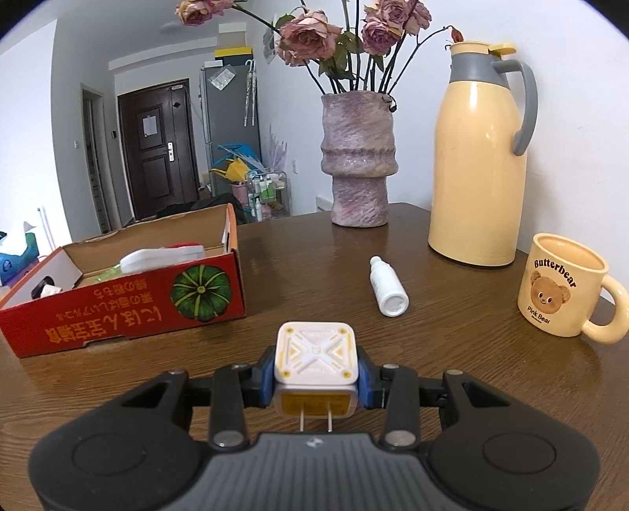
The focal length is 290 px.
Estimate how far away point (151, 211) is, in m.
4.07
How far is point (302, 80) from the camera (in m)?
1.32
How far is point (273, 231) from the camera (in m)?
0.52
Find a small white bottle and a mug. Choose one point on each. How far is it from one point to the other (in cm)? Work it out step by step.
Small white bottle: at (387, 287), depth ≈ 27.5 cm
Mug: at (559, 283), depth ≈ 20.2 cm
Offset in the image plane ≈ 15.7 cm
Depth offset = 27.5 - 20.2 = 7.3 cm
Total distance = sqrt(offset in the image plane^2 + depth offset^2) = sqrt(15.7^2 + 7.3^2) = 17.3 cm
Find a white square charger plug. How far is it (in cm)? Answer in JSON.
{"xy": [317, 352], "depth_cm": 11.7}
